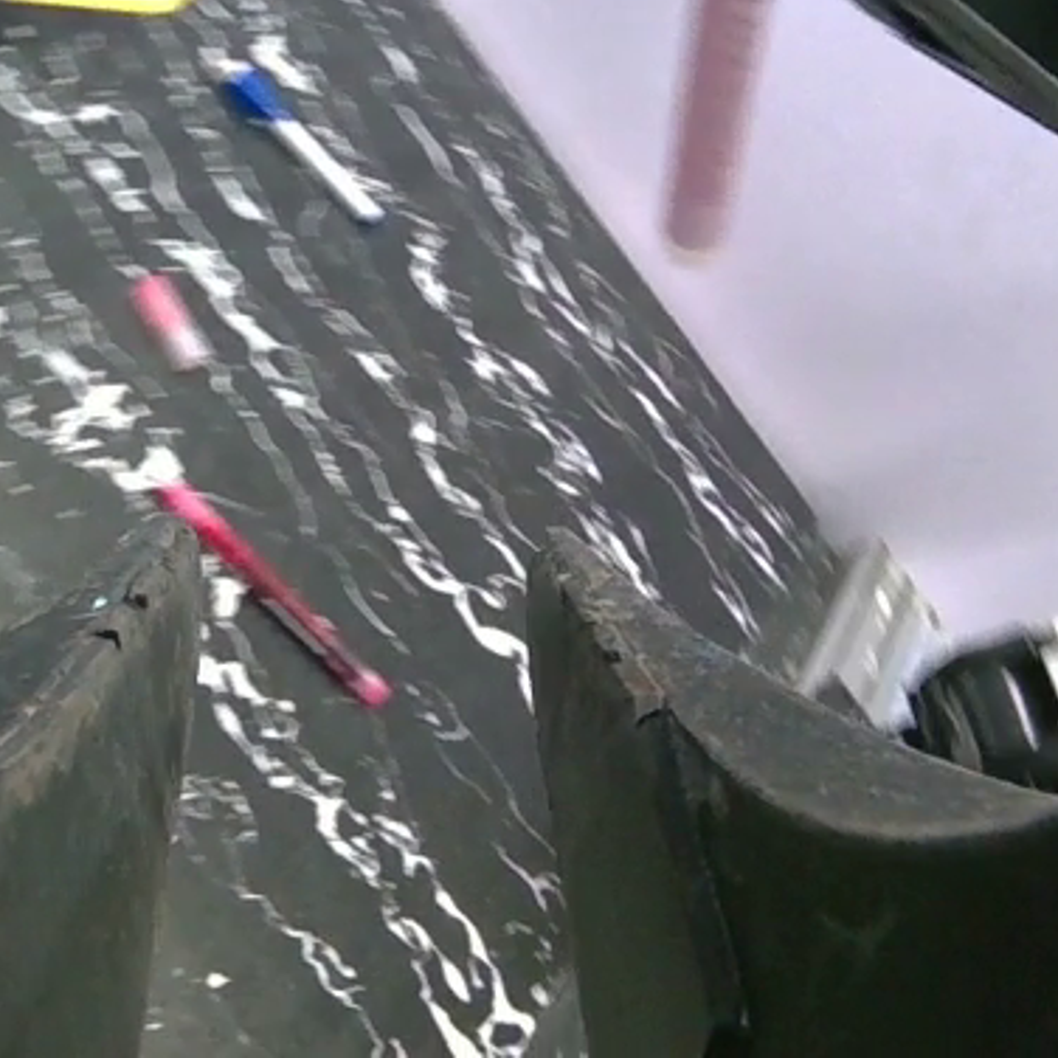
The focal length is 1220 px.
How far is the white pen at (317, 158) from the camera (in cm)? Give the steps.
Actual size ≈ 11.8 cm
Opposite edges: (219, 60), (380, 221)
Size in pixels = √((380 − 219)² + (221 − 60)²) = 228 px
Depth = focal length × actual size / size in pixels = 1220 × 11.8 / 228 = 63.1 cm
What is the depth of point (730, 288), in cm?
86.8
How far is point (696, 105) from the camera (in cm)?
20.3
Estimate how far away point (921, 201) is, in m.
0.791
